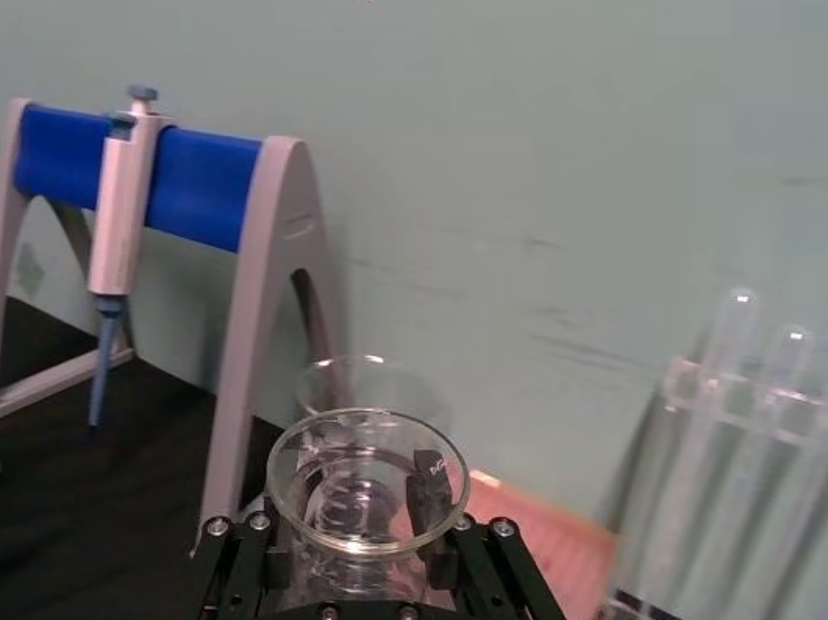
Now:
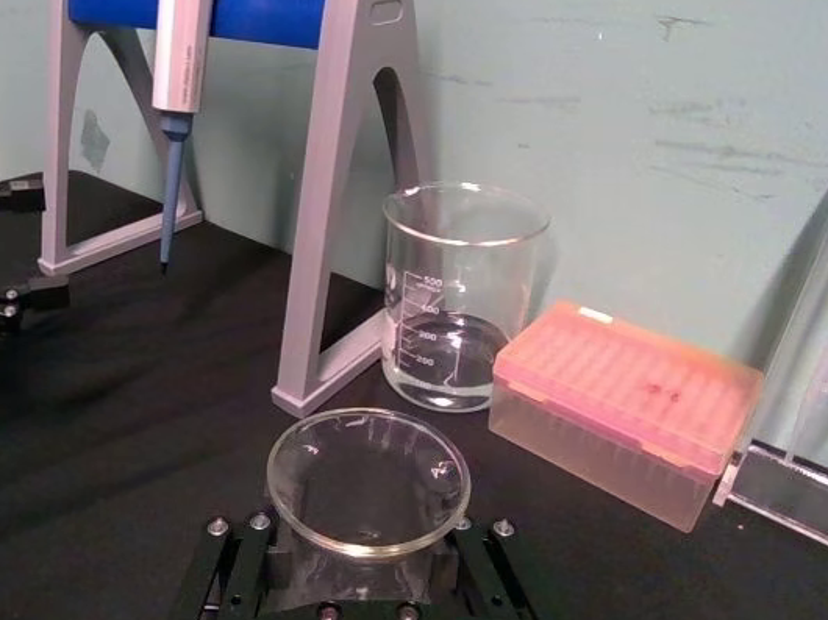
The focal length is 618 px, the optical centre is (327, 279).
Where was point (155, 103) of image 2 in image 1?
[91, 282]
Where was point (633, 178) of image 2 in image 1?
[510, 362]
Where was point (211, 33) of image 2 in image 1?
[146, 224]
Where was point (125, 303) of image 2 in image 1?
[53, 453]
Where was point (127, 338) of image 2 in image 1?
[53, 493]
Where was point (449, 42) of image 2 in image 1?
[356, 233]
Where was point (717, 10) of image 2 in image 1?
[565, 239]
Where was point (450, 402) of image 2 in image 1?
hidden
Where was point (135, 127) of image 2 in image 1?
[71, 263]
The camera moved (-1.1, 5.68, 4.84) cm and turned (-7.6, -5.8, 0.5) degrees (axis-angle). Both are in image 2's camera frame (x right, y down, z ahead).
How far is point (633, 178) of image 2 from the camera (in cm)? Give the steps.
Match in image 1: (510, 362)
Lens distortion: small
With the camera's turn undone = (510, 362) rotated by (7.6, 5.8, -0.5) degrees = (579, 279)
Disparity in y = 279 - 178 = 101 px
Pixels from centre = 279 - 279 = 0 px
Depth = (focal length · move down - pixels from centre · move ahead) / disparity = (618 · 5.68 - 0 · 4.84) / 101 = (3510.24 - 0) / 101 = 3510.24 / 101 = 34.8 cm
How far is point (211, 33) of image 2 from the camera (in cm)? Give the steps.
Match in image 1: (146, 224)
Lens distortion: small
With the camera's turn undone = (146, 224) rotated by (7.6, 5.8, -0.5) degrees = (208, 144)
Disparity in y = 144 - 33 = 111 px
Pixels from centre = 144 - 279 = -135 px
Depth = (focal length · move down - pixels from centre · move ahead) / disparity = (618 · 5.68 - (-135) · 4.84) / 111 = (3510.24 - (-653.4)) / 111 = 4163.64 / 111 = 37.5 cm
